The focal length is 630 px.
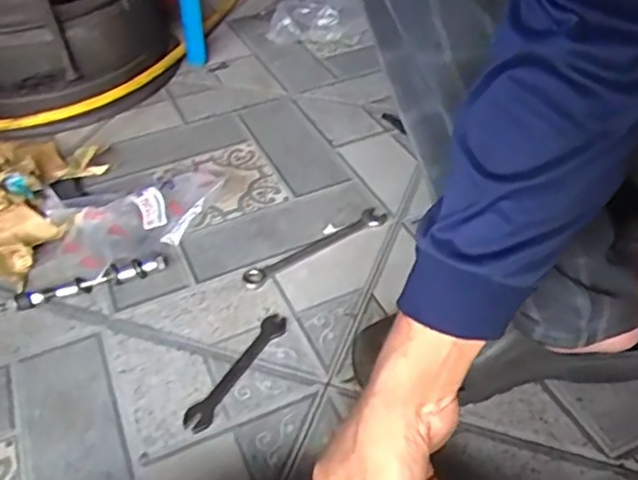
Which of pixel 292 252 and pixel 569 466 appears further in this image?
pixel 292 252

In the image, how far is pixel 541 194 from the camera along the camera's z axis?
33.5cm

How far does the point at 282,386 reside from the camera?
59.5 cm

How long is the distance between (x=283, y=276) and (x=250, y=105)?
0.387m

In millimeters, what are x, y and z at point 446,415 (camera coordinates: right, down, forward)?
(77, 106, 378)

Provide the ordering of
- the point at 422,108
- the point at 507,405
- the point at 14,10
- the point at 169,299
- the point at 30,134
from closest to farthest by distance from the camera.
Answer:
the point at 422,108
the point at 507,405
the point at 169,299
the point at 14,10
the point at 30,134

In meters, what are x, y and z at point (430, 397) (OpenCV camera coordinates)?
(0.066, 0.093, 0.372)

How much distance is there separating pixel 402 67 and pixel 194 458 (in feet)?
1.212

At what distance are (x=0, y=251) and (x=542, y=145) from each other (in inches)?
24.43

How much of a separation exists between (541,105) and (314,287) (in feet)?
1.295

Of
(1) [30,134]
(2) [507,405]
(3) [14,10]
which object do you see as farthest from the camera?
(1) [30,134]

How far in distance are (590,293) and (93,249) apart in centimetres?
51.1

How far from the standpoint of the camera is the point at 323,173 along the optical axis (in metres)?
0.840

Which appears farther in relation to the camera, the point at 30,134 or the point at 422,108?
the point at 30,134

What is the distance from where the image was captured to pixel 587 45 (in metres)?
0.306

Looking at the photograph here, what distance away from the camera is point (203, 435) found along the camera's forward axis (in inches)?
21.97

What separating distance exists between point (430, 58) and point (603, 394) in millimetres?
345

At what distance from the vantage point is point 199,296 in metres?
0.690

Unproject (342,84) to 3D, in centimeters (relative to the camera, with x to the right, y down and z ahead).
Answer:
(3.8, -25.2, 101.6)

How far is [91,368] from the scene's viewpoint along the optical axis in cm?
62.6

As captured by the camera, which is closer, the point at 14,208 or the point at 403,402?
the point at 403,402

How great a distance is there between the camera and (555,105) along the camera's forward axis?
325mm

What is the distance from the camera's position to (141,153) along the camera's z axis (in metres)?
0.901
